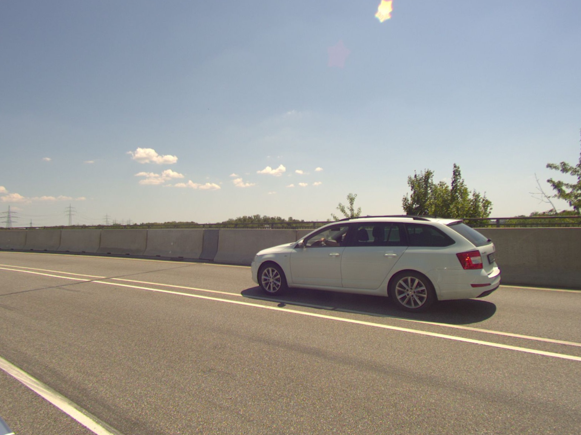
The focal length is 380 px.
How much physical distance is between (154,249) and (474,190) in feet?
41.8

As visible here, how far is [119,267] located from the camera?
12.6 meters

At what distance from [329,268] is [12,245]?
75.3 feet

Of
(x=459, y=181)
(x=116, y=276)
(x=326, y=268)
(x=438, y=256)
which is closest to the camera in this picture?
(x=438, y=256)

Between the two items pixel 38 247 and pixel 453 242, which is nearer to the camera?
pixel 453 242

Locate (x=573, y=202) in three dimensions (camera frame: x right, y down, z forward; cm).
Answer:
(925, -50, 1274)

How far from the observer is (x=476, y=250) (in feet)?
17.6

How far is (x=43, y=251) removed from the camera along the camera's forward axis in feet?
65.5

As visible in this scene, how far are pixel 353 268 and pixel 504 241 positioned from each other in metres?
2.20

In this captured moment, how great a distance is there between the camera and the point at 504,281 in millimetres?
5144

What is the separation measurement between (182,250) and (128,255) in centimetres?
329

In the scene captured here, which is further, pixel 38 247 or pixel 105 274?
pixel 38 247

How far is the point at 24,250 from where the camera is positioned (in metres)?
20.9

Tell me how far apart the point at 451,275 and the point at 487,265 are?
1.57ft

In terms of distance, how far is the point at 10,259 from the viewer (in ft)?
54.7

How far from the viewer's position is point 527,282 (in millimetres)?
5076

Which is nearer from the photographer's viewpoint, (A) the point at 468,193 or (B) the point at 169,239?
(A) the point at 468,193

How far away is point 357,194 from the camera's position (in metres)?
16.8

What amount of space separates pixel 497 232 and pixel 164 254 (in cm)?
1264

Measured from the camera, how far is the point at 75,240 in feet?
61.9

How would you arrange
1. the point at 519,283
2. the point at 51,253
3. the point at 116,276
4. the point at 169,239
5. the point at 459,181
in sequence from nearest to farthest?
the point at 519,283
the point at 116,276
the point at 459,181
the point at 169,239
the point at 51,253

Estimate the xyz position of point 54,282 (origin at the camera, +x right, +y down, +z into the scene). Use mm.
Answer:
(-6176, 1652, 9597)

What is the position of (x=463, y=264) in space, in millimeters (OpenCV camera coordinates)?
(2410, 632, 5389)
